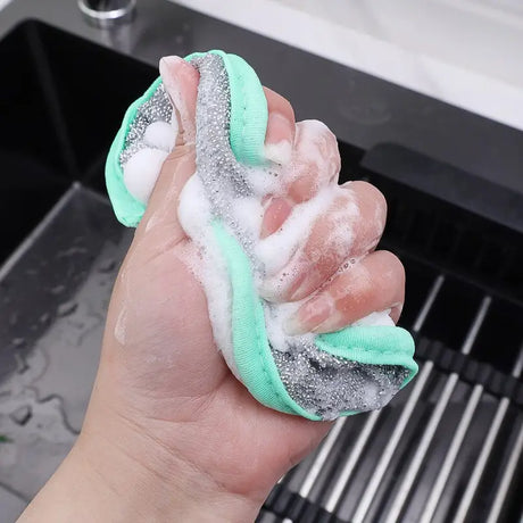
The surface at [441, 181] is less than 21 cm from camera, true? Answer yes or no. no
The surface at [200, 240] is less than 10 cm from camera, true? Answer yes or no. no
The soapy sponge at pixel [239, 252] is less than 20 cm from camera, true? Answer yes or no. no
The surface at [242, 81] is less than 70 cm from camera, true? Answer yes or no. yes
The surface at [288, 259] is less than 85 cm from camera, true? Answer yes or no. yes
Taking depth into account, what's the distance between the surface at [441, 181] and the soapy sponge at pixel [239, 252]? Roughly 14.8 cm in a straight line.
